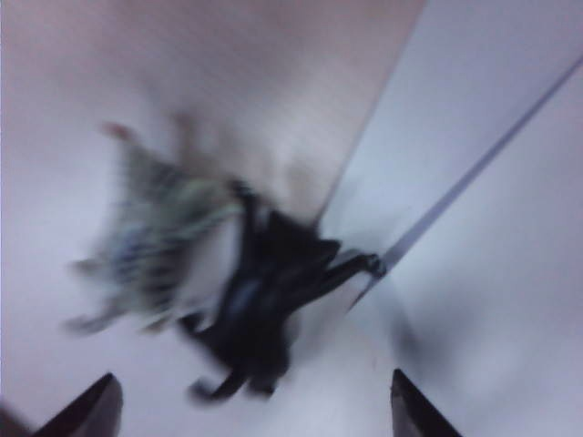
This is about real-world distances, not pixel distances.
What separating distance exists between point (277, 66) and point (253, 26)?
1.2 cm

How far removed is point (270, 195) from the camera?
4.49 inches

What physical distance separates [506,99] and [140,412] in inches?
5.84

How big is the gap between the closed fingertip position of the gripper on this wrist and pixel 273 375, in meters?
0.018

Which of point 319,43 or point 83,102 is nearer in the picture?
point 319,43

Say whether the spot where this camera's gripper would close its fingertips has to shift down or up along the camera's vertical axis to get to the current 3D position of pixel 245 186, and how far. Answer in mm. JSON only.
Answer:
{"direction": "up", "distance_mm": 46}

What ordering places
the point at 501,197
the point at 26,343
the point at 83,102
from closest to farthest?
the point at 501,197
the point at 83,102
the point at 26,343

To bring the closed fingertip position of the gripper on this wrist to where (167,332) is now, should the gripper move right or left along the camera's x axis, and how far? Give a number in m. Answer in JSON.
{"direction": "left", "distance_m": 0.033}

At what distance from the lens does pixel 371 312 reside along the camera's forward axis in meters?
0.113

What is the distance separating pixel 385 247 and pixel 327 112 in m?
0.038

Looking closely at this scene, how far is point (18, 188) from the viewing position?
5.43 inches

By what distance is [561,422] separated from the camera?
10.5cm

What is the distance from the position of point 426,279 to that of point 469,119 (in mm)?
40

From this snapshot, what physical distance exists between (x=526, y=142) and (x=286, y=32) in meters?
0.063

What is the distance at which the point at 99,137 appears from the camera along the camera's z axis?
0.410ft

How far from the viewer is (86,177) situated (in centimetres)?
12.9

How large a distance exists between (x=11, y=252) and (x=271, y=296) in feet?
0.337

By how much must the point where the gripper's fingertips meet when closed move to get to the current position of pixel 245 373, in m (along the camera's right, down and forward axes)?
(-0.004, 0.003, 0.012)

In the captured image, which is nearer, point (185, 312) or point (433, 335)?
point (433, 335)

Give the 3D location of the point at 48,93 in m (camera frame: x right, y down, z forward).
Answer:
(-0.075, -0.038, 0.127)

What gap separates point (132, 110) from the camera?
0.394 feet

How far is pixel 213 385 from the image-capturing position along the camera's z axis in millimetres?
134

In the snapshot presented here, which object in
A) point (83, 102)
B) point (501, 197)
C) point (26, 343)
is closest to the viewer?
point (501, 197)

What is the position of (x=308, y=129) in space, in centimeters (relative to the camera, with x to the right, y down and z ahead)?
(0.3, -2.3, 10.7)

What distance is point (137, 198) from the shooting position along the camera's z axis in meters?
0.122

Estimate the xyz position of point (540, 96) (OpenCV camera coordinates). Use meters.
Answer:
(0.054, -0.027, 0.092)
